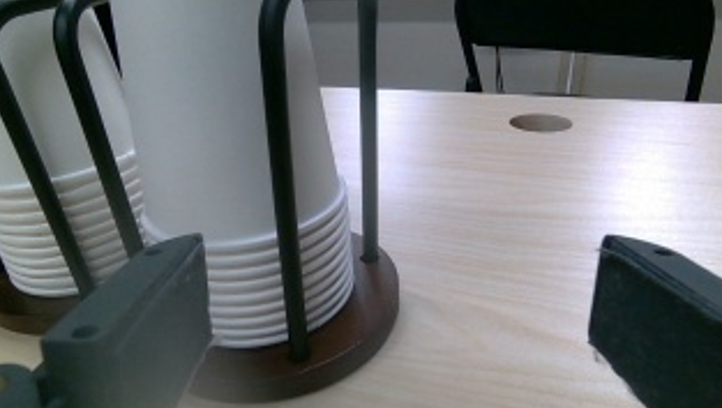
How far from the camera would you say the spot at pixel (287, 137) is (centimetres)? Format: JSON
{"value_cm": 13.9}
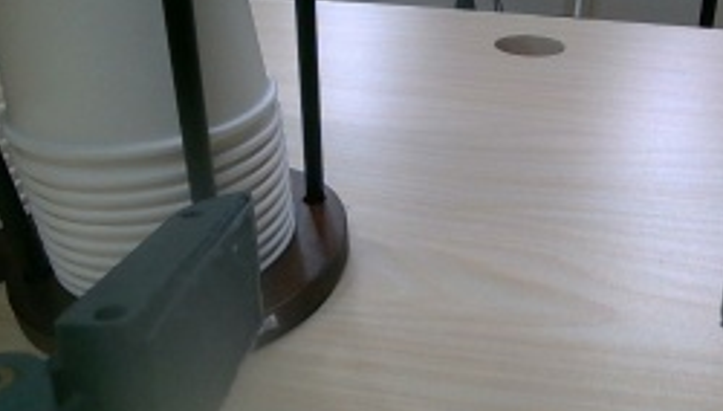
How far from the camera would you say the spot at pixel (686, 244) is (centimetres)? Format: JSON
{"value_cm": 21.9}
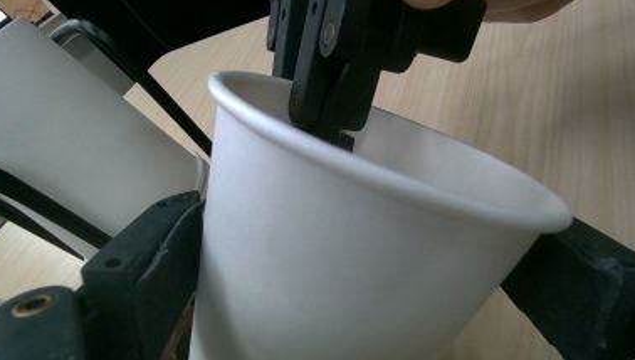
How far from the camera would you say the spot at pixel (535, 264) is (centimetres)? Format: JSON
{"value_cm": 7.5}
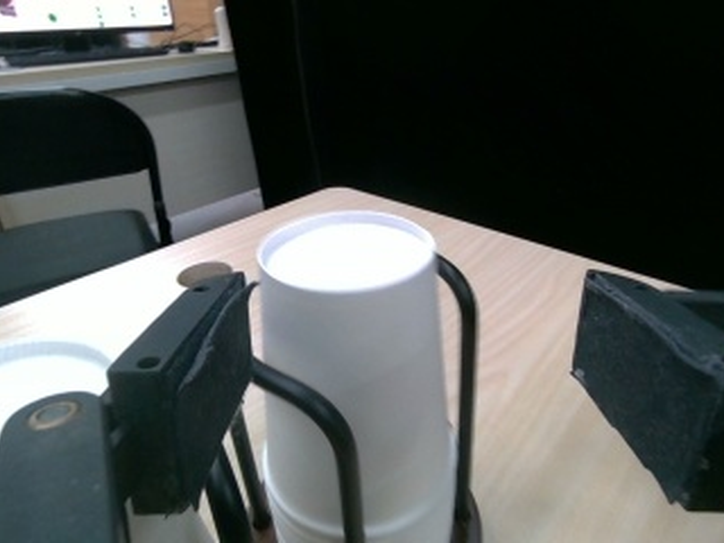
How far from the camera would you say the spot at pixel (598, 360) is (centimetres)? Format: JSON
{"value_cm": 9.2}
